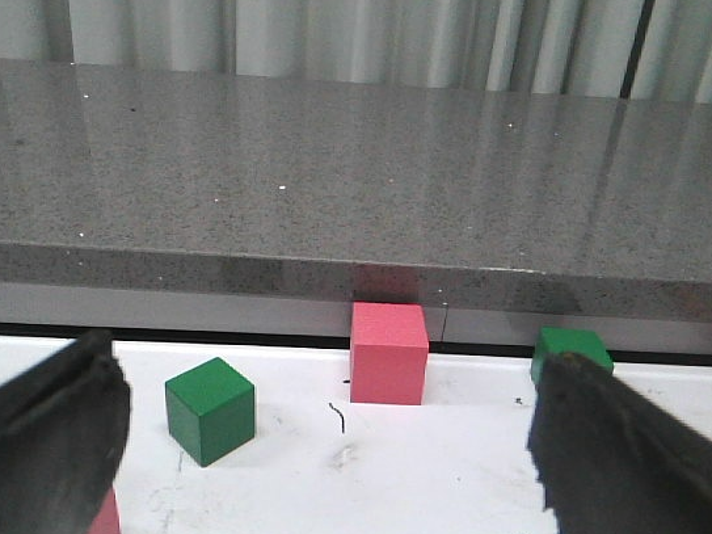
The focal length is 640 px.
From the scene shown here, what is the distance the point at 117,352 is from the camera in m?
0.572

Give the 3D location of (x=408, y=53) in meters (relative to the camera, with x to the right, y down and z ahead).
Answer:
(0.091, -0.372, 1.109)

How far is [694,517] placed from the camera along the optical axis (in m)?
0.073

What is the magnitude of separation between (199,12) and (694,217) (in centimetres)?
81.1

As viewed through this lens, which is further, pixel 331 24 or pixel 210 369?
pixel 331 24

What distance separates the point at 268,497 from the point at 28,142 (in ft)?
1.747

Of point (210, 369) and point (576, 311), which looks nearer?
point (210, 369)

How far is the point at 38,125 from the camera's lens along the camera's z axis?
0.797 m

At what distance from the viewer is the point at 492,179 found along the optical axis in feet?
2.423

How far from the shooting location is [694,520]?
7.3 cm

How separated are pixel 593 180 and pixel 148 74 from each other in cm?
72.1

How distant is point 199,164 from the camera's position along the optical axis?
0.719m

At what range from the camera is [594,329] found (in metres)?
0.591

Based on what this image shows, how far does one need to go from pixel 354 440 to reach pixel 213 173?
1.129 feet

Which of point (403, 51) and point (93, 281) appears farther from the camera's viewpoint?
point (403, 51)

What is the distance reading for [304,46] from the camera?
3.636 ft

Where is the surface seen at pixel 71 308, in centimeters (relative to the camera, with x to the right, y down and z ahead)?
(-25.6, 3.8, 57.9)
